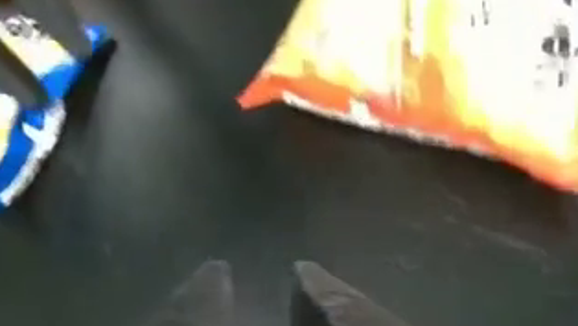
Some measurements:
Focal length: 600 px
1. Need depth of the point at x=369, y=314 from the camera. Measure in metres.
0.08 metres
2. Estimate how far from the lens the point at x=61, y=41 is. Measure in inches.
7 inches
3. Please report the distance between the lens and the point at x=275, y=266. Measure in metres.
0.22 metres
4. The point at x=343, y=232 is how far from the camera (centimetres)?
22 centimetres
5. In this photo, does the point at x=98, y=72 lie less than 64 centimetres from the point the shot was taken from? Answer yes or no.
Yes
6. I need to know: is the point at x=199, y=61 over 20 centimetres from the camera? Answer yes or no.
Yes
